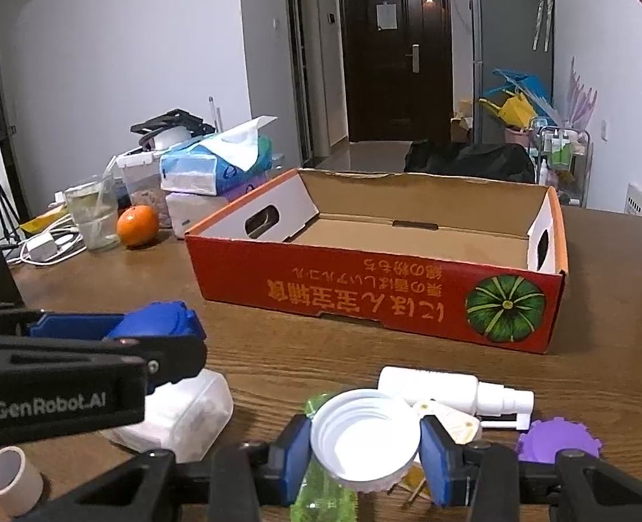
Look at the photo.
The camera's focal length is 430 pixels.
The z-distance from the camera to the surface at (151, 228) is 58.5 centimeters.
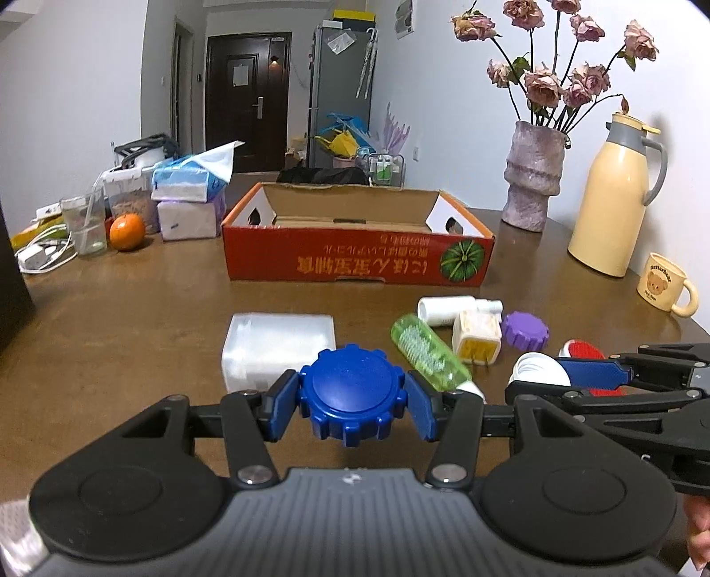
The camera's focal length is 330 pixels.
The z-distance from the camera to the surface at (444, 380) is 23.8 centimeters.
